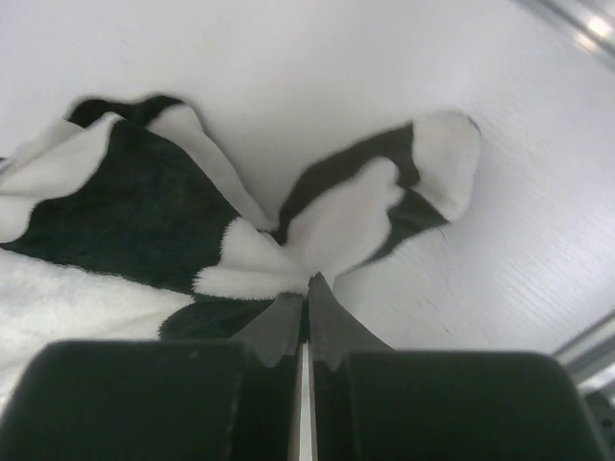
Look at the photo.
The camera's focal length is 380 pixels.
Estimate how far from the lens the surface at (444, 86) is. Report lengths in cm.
24.4 centimeters

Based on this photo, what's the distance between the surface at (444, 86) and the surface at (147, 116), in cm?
23.2 centimeters

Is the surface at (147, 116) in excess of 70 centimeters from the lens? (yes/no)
No

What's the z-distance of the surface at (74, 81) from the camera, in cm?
37.0 centimeters

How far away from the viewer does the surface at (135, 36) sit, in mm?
331 millimeters

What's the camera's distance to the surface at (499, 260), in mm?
255 millimeters

